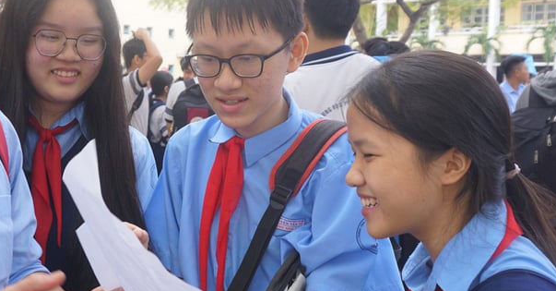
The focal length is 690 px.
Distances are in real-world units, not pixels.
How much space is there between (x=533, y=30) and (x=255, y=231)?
38.4 m

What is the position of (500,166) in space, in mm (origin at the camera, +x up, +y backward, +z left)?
(-47, -1592, -481)

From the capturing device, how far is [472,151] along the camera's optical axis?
1.55 m

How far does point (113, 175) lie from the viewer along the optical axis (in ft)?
6.76

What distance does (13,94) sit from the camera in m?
2.01

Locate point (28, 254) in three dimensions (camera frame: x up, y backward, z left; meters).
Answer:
(-0.25, -1.52, 0.57)

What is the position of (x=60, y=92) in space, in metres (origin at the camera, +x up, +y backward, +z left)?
(0.16, -2.00, 0.65)

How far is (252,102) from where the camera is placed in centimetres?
188

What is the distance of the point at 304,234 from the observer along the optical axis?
1.76 m

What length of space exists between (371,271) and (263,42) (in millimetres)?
661

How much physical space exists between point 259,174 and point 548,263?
0.73 m

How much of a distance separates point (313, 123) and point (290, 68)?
0.61 ft

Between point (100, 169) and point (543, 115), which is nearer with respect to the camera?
point (100, 169)

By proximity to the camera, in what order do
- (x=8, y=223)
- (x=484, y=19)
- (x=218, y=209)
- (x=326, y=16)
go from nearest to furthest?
(x=8, y=223)
(x=218, y=209)
(x=326, y=16)
(x=484, y=19)

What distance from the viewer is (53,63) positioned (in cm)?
200

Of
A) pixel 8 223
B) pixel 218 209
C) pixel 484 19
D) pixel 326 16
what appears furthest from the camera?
pixel 484 19

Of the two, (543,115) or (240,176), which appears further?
(543,115)

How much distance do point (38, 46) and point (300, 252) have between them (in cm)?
98

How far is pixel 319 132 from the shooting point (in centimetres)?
192

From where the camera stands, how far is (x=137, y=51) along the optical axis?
6.78 m

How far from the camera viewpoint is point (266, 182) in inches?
73.9

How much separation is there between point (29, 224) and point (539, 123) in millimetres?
3216

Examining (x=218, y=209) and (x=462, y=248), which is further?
(x=218, y=209)
